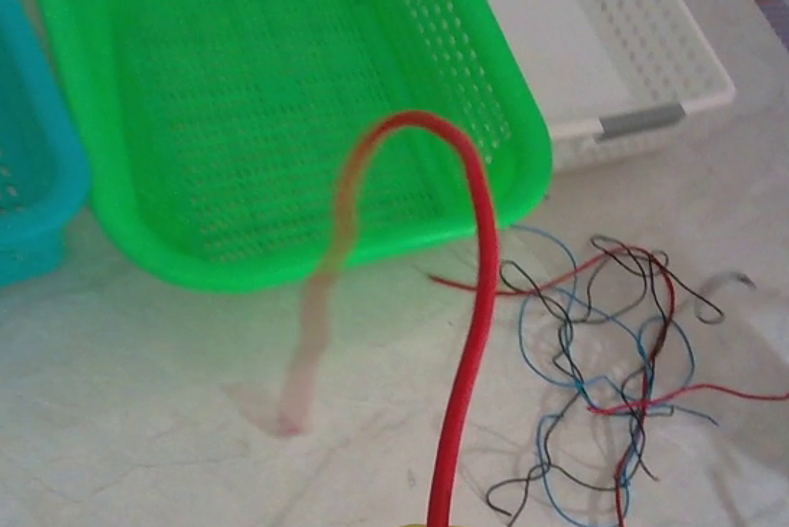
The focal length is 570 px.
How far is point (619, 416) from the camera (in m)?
0.420
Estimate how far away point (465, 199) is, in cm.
41.8
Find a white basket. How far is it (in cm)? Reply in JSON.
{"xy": [620, 67], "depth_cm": 53.1}
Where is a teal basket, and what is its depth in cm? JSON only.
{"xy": [31, 168], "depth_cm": 35.7}
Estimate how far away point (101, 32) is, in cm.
36.2
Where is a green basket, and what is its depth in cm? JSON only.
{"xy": [224, 106], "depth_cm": 41.1}
